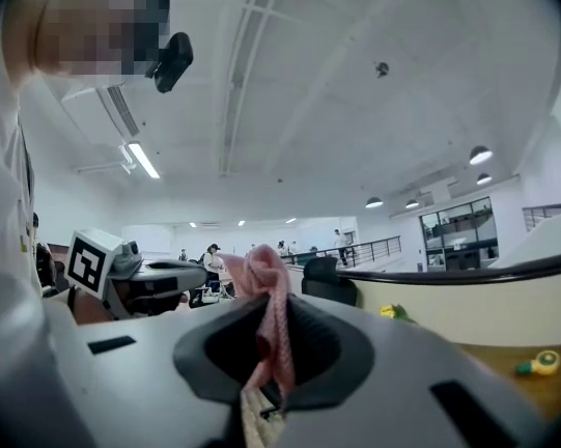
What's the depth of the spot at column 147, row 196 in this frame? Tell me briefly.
11.5 ft.
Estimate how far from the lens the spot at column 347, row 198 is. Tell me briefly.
That's 16.5 ft.
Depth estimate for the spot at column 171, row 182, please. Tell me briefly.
I'd estimate 12.2 ft.
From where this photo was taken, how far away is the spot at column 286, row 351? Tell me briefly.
It's roughly 0.3 ft from the lens.
